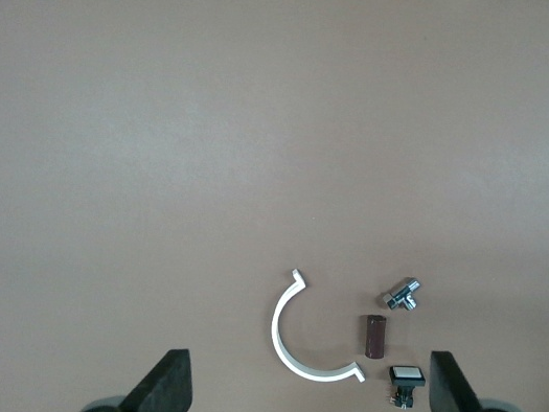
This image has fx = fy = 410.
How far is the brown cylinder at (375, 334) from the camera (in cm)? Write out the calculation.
Real span ≈ 6.6 cm
Opposite edges: (374, 358), (377, 315)
Apparent span = √((377 − 374)² + (358 − 315)²) = 43 px
Distance = focal length × real span ÷ apparent span = 410 × 6.6 ÷ 43 = 62.9 cm
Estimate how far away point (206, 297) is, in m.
0.618
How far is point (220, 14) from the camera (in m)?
0.590
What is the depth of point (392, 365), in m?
0.642
